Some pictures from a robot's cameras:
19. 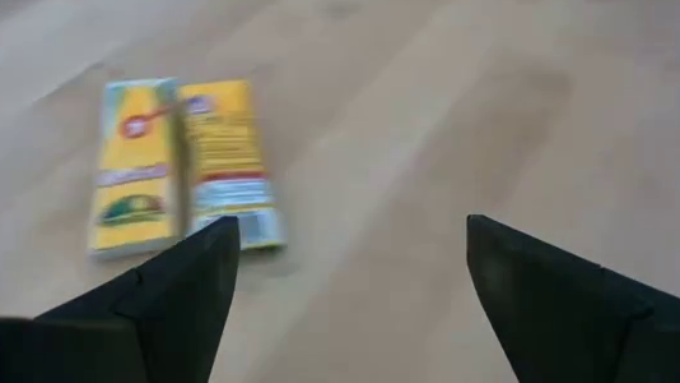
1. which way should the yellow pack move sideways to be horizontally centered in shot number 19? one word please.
right
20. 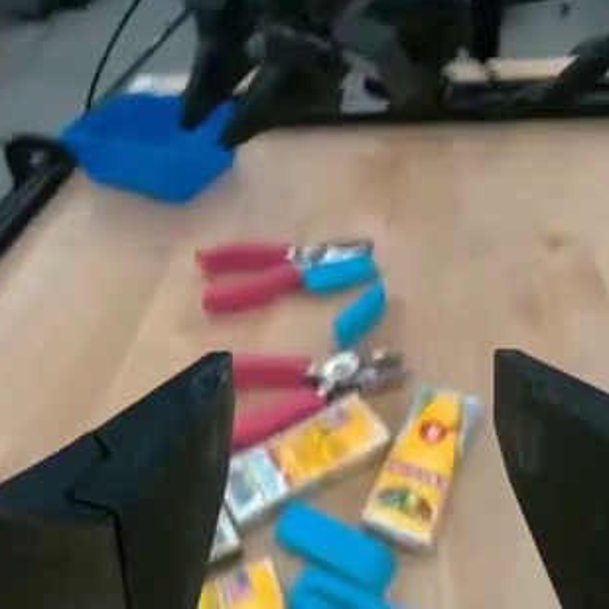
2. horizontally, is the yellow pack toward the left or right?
right
